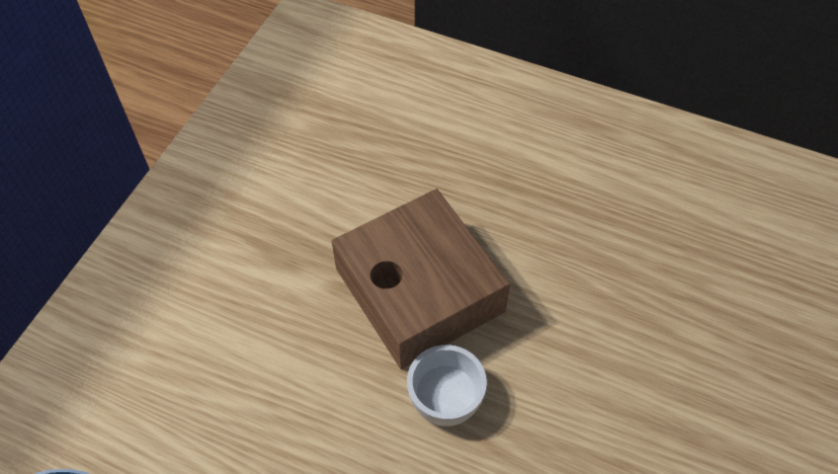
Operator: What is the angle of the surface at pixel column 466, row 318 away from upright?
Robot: 0 deg.
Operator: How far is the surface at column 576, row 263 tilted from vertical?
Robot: 90 deg.
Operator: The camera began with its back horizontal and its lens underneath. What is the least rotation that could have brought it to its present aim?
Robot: 33 deg.
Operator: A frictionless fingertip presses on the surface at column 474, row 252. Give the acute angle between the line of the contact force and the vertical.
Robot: 0 deg.
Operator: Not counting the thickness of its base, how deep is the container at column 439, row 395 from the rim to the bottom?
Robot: 2 cm.
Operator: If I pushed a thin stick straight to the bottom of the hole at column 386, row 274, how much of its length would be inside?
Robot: 2 cm.
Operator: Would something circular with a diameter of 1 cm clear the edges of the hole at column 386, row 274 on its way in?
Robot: Yes.
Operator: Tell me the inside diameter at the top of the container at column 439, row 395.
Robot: 4 cm.
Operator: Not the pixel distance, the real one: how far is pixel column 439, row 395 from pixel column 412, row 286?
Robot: 7 cm.
